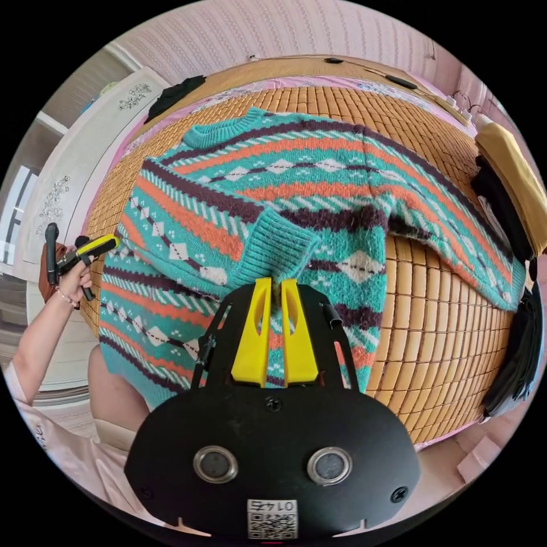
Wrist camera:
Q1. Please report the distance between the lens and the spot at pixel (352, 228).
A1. about 0.16 metres

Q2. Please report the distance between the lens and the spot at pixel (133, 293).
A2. about 0.24 metres

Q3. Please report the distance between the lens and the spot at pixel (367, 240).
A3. about 0.15 metres

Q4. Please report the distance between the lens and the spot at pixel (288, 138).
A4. about 0.21 metres

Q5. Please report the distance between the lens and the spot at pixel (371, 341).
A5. about 0.14 metres

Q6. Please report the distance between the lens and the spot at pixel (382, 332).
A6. about 0.16 metres

